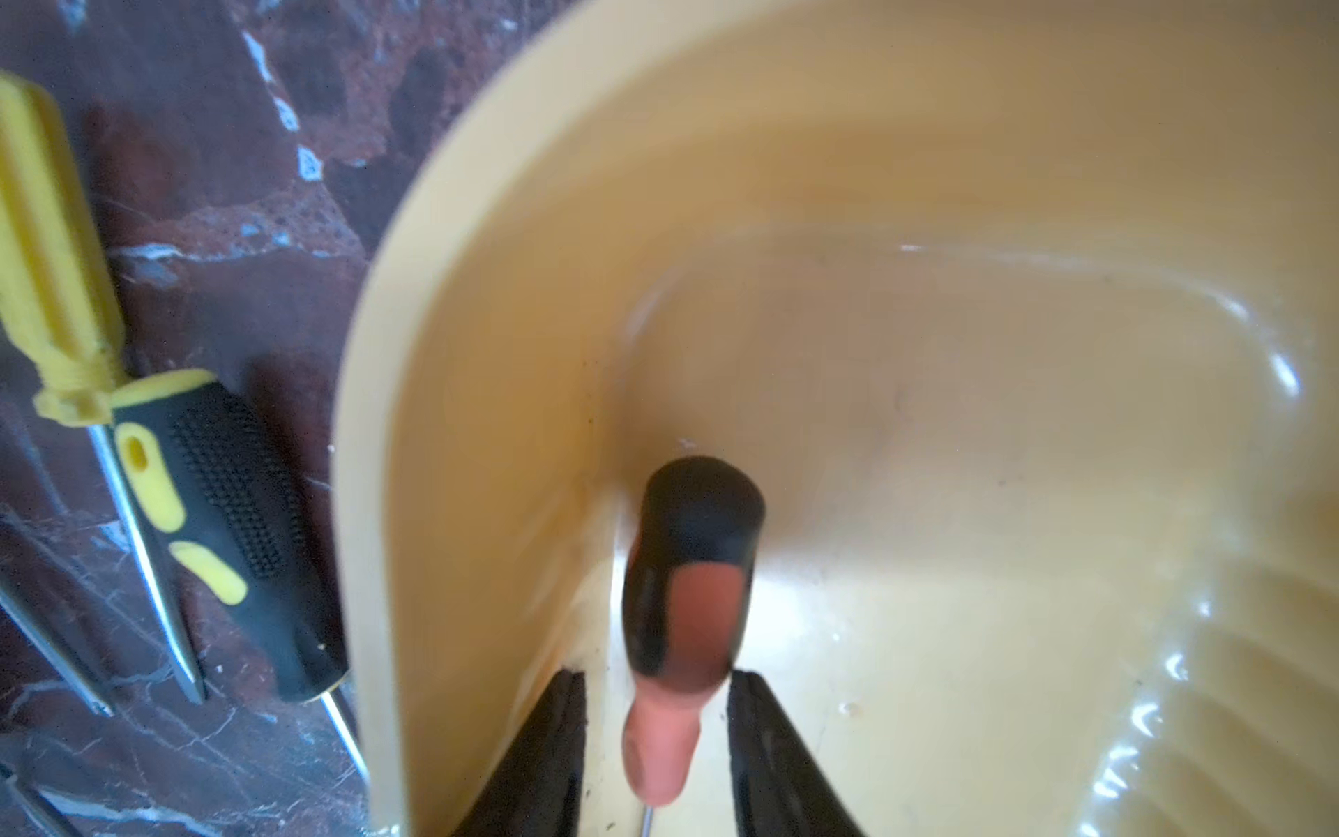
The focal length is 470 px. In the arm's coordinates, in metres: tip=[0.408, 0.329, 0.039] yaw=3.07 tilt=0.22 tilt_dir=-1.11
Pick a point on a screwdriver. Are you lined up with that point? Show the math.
Screwdriver: at (689, 579)
Spot straight below the gripper: (656, 689)
Error right in the picture ≈ 0.006 m
Error up in the picture ≈ 0.027 m
Picture right, in the arm's axes = (cos(yaw), sin(yaw)) = (cos(3.07), sin(3.07)) = (-0.997, 0.072)
Picture up, in the arm's axes = (-sin(yaw), cos(yaw)) = (-0.072, -0.997)
Move = error right · picture right + error up · picture up = 0.006 · (-0.997, 0.072) + 0.027 · (-0.072, -0.997) = (-0.008, -0.026) m
Goal = tip + move = (0.408, 0.329) + (-0.008, -0.026) = (0.400, 0.303) m
Length of the move = √((-0.008)² + (-0.026)²) = 0.027 m
Lined up (within 0.02 m)? 0.027 ≥ 0.02, so no
